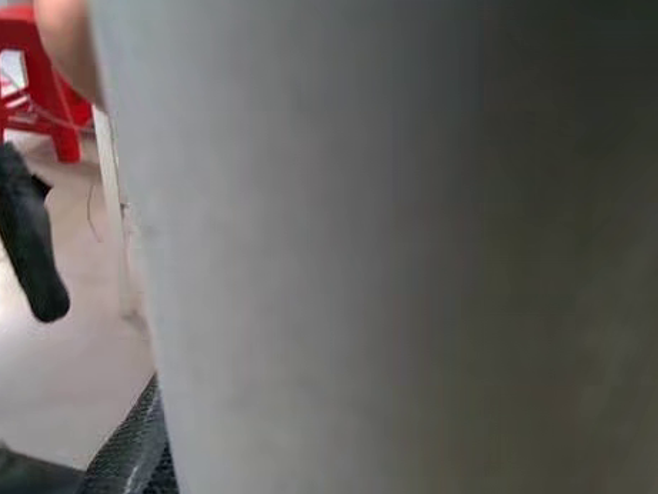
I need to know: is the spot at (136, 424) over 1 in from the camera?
yes
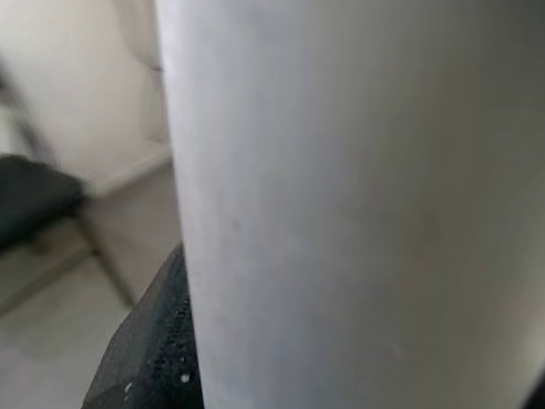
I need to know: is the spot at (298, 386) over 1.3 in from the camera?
yes
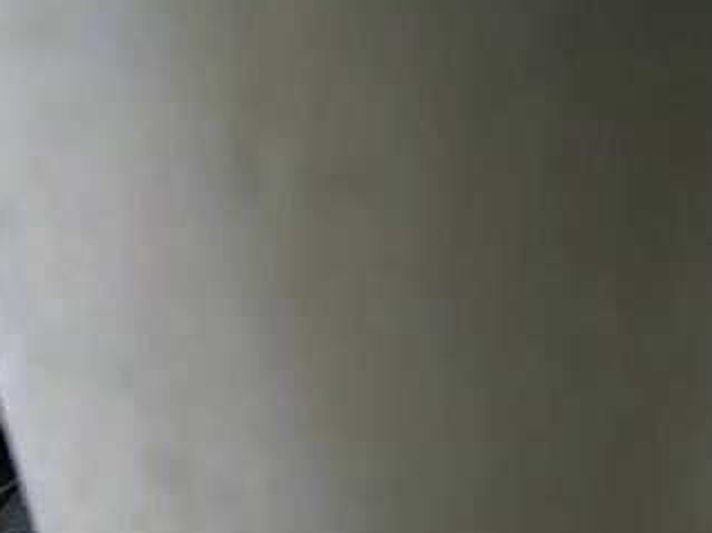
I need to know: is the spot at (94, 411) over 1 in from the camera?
yes
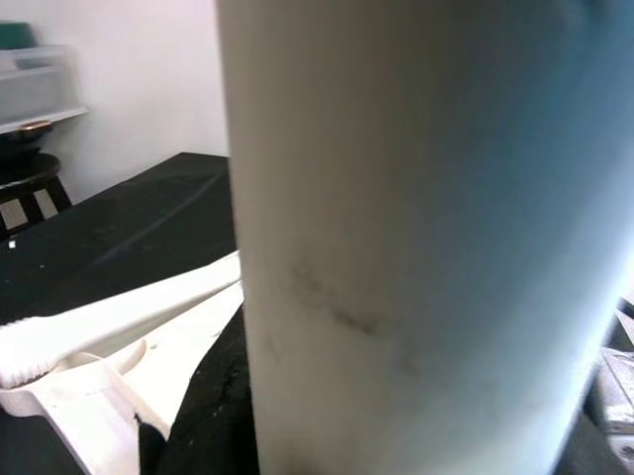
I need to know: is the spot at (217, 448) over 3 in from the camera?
no
